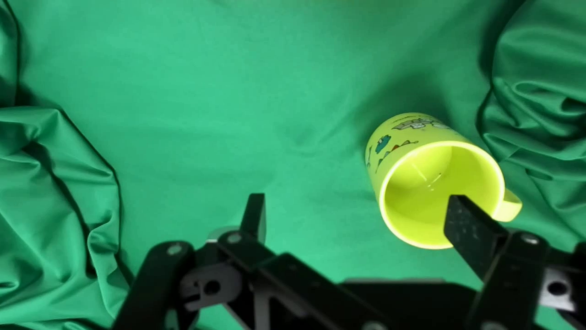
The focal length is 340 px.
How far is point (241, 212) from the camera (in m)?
0.368
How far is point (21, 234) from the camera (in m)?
0.347
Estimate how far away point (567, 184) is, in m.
0.301
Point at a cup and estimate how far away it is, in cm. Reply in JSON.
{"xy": [428, 165], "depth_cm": 31.8}
